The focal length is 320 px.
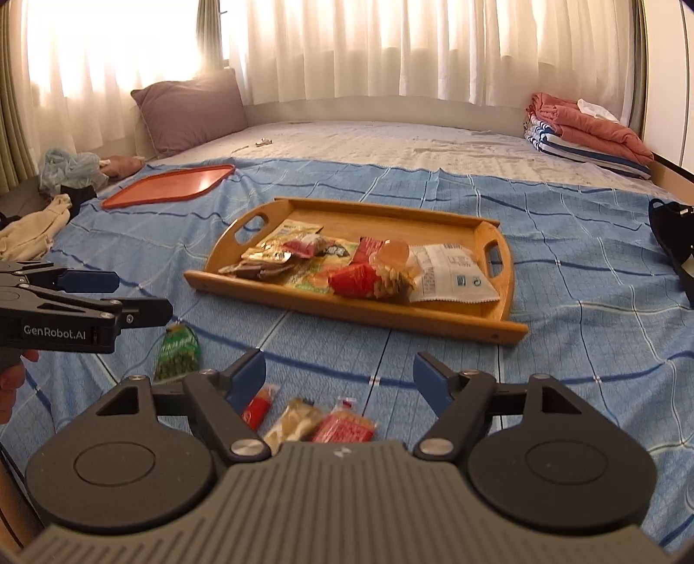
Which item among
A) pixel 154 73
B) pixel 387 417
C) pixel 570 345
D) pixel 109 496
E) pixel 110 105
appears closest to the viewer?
pixel 109 496

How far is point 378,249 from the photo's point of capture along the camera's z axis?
1.302ft

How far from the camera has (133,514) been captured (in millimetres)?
32

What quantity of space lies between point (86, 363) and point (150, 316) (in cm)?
17.5

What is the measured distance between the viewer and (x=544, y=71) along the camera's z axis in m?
1.129

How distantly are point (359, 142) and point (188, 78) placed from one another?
1.047m

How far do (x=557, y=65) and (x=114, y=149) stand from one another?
6.978 ft

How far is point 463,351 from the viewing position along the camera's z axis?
28.0 centimetres

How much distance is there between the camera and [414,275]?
0.333 metres

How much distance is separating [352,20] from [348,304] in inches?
63.98

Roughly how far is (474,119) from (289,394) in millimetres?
1589

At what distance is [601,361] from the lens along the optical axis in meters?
0.245

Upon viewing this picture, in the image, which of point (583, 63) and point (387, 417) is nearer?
point (387, 417)

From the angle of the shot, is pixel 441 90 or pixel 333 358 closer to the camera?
pixel 333 358

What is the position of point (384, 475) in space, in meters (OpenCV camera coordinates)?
(0.007, 0.035, 0.049)

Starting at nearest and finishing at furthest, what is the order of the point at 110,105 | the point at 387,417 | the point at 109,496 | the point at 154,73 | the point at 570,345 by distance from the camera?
1. the point at 109,496
2. the point at 387,417
3. the point at 570,345
4. the point at 110,105
5. the point at 154,73

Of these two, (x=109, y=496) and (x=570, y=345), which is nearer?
(x=109, y=496)

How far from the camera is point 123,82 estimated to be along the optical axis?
101.4 centimetres

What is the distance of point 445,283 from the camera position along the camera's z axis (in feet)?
1.045

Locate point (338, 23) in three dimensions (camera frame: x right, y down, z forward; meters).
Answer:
(-0.026, -1.291, 1.272)

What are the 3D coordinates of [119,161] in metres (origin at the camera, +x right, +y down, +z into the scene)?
(-0.903, -0.468, 1.011)

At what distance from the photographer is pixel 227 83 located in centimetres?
145.9

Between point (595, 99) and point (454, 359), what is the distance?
1738 millimetres
